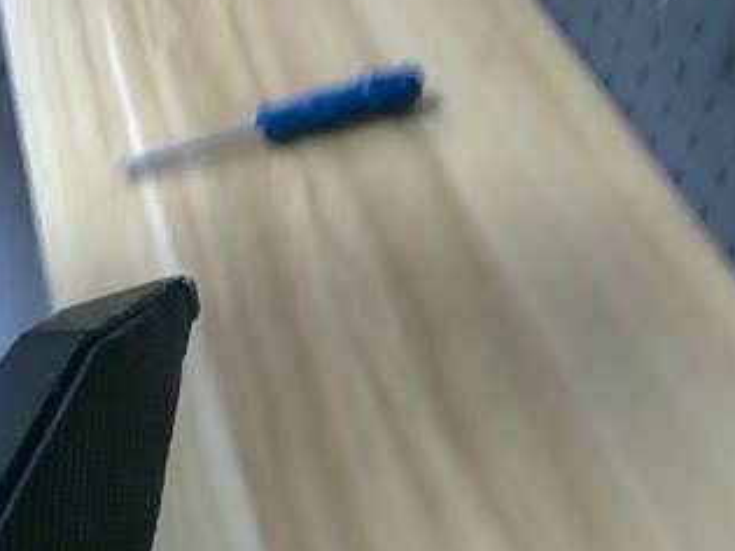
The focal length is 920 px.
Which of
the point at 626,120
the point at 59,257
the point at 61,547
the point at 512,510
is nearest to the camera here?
the point at 61,547

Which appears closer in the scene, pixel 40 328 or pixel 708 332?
pixel 40 328

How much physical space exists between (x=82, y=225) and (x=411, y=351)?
0.518ft

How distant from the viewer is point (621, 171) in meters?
0.444

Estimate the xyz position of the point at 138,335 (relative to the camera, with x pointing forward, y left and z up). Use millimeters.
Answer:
(91, 22, -6)

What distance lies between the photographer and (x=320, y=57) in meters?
0.493

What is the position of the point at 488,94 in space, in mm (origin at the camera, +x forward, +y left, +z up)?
(475, -64, 95)

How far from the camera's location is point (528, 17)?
20.42 inches

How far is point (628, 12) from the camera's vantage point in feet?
1.445

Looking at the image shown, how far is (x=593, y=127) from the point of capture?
18.27 inches

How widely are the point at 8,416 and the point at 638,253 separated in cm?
37.3

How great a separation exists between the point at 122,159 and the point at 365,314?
144 millimetres

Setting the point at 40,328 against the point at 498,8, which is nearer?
the point at 40,328

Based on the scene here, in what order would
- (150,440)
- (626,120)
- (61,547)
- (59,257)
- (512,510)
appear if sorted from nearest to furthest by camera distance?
(61,547) < (150,440) < (512,510) < (59,257) < (626,120)

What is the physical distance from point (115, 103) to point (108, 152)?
35 millimetres

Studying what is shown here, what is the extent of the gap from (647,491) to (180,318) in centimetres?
28.3

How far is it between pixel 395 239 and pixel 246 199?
0.072 metres

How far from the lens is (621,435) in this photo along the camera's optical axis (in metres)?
0.359

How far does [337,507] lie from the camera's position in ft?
1.112

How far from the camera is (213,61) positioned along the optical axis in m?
0.488

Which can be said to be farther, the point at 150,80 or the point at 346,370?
the point at 150,80

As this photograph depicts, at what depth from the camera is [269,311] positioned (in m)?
0.390

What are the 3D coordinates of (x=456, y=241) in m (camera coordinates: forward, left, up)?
(0.415, -0.040, 0.015)
